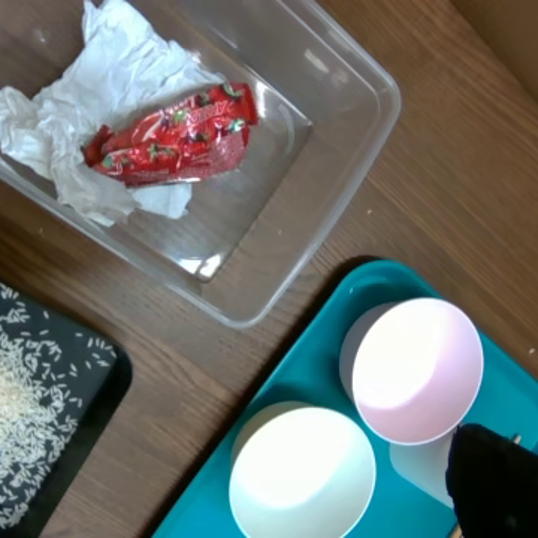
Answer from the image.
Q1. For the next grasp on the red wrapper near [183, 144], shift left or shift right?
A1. Left

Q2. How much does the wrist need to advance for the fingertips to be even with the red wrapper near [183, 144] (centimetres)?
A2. 24.3 cm

